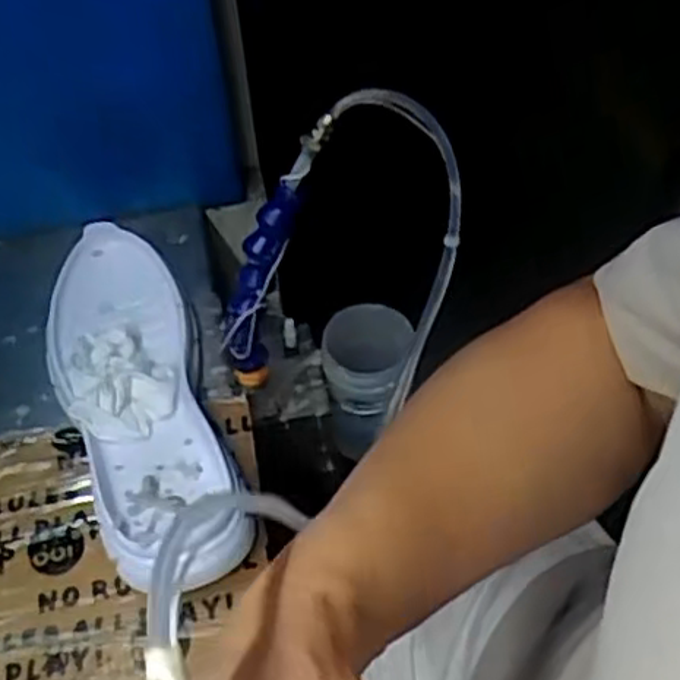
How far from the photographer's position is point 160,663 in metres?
0.216

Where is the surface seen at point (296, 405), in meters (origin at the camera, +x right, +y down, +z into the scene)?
(-0.033, 0.049, 0.693)

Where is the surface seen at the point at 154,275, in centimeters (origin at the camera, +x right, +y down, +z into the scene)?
(-13.5, -4.7, 66.9)

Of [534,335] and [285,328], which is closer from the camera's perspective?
[534,335]

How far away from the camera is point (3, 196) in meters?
0.700

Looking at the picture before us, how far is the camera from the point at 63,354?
64.2cm

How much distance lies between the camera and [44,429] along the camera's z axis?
24.27 inches

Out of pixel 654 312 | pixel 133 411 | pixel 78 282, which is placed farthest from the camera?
pixel 78 282

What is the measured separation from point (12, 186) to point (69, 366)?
17.0 centimetres

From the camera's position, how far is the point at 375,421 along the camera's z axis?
2.398 feet

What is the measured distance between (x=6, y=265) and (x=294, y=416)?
0.818 ft

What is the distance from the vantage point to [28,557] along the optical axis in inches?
21.89

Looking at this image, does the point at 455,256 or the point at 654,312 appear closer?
the point at 654,312

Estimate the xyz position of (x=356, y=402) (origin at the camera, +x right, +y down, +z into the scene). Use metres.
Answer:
(0.012, 0.049, 0.718)

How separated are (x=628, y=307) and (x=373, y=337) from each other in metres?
0.395

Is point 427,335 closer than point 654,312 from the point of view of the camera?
No

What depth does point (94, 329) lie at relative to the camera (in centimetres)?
64.2

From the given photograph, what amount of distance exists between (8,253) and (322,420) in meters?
0.274

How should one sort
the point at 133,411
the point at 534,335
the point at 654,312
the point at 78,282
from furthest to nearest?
1. the point at 78,282
2. the point at 133,411
3. the point at 534,335
4. the point at 654,312

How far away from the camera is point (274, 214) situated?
22.00 inches

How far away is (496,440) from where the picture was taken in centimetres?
35.7

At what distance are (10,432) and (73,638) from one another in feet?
0.520

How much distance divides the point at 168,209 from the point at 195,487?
0.271 meters
